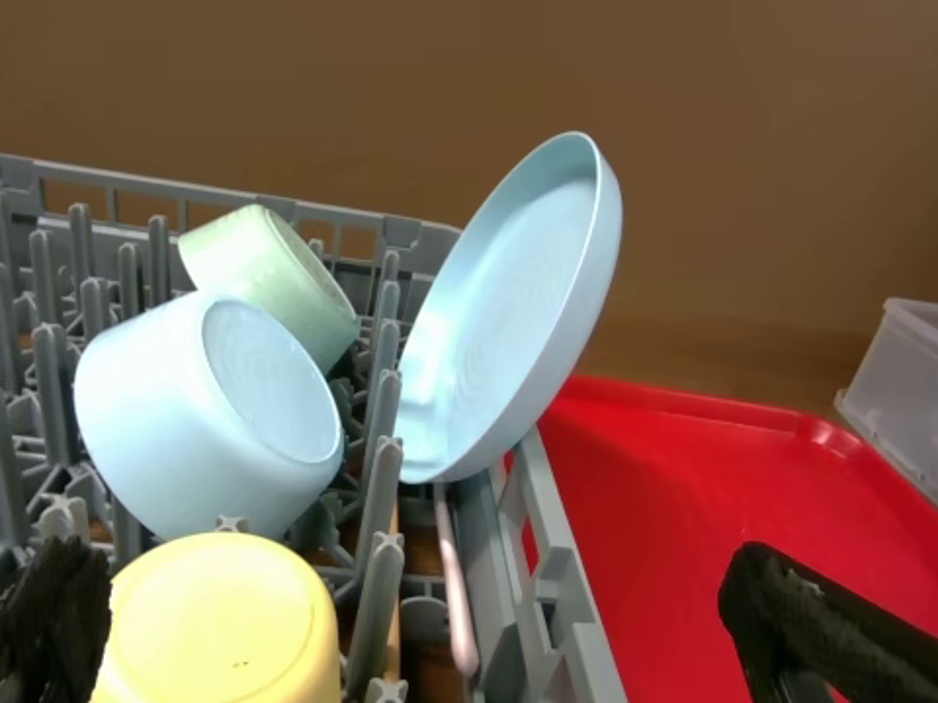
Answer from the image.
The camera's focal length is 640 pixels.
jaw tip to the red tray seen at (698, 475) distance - 384 mm
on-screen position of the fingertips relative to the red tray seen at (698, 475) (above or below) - below
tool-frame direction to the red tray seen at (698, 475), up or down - down
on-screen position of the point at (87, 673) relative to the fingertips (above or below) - below
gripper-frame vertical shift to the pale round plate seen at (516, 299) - 50 mm down
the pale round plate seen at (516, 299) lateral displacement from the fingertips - 51 mm right
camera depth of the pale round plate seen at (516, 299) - 334 mm
